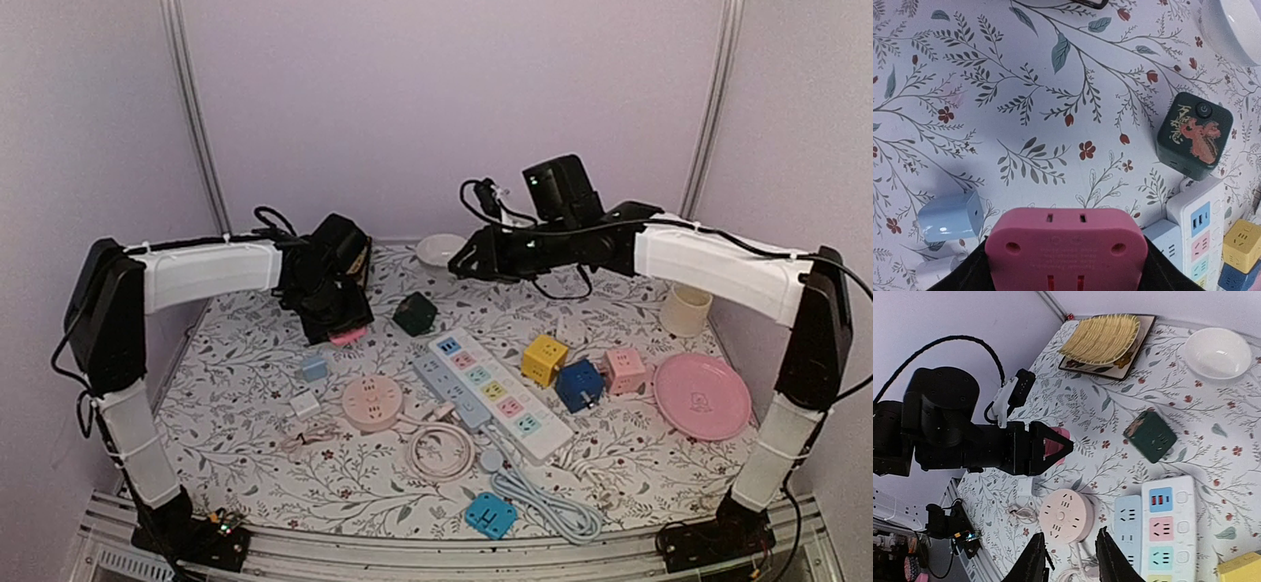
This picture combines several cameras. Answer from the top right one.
I want to know the distance between the gripper fingertips and the dark green cube at (1194, 135). No need to be exact.
5 inches.
What is the current distance between the fingertips and the pink socket at (1066, 248)? No need to be exact.
1 inch.
Is the light-blue block at (948, 215) on the left or right of the gripper as seen in the photo?
Left.
How far ahead of the fingertips, in the direction they point, is the light-blue block at (948, 215)? No need to be exact.
1 inch.
